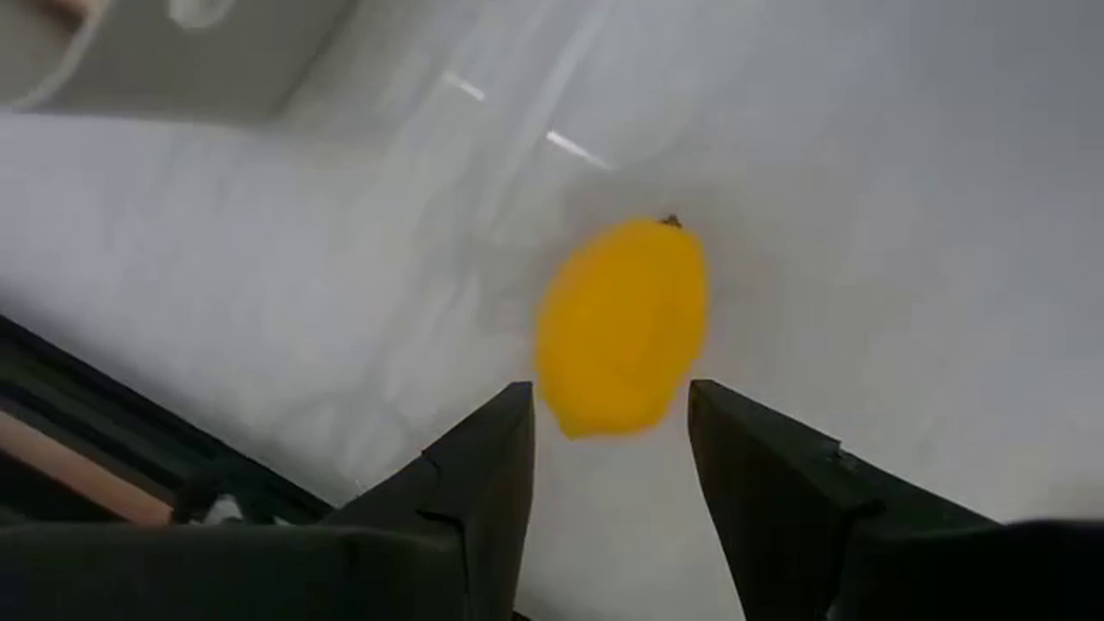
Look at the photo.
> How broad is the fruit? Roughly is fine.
0.05 m
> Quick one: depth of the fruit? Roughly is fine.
0.16 m
